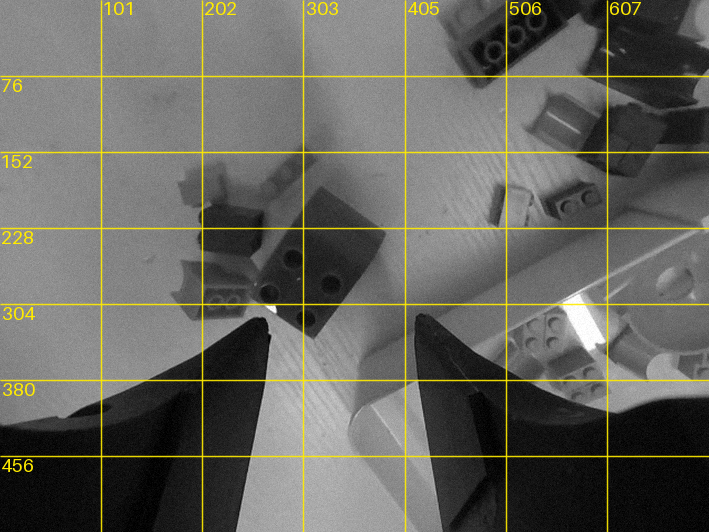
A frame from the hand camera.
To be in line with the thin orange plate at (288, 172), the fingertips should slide 19 mm to the left.
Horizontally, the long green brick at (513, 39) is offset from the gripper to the right.
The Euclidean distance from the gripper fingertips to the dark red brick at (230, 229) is 55 mm.
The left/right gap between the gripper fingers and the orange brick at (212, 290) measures 49 mm to the left.
